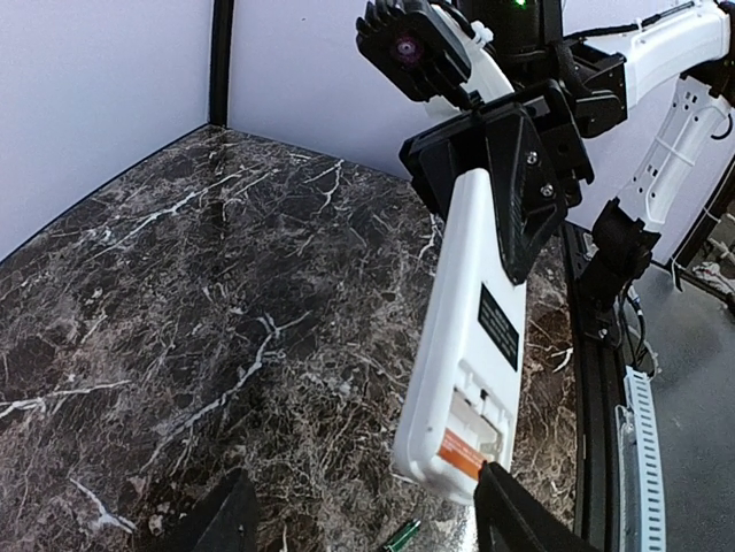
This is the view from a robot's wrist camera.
Give me the depth of the point at [134, 175].
Answer: 54.4 centimetres
Depth to the point at [289, 253], please.
Answer: 47.3 centimetres
Please tell me the depth of the point at [648, 495] as seen from the camera.
Answer: 29.0 centimetres
Roughly how far is the point at [244, 33] from the point at [289, 253] in the actual scene?
Answer: 51.9 centimetres
Distance of the point at [167, 398] from camera < 14 centimetres? Answer yes or no.
Answer: No
I need the actual distance from the point at [60, 431] to the point at [134, 175], not the on-screen one.
Answer: 42.6 centimetres
distance the point at [451, 14] and the point at [648, 495]
Answer: 45.7 centimetres
Along the camera's viewing axis, how much farther is the point at [244, 33] than the point at [451, 14]?
Answer: 51.1 centimetres
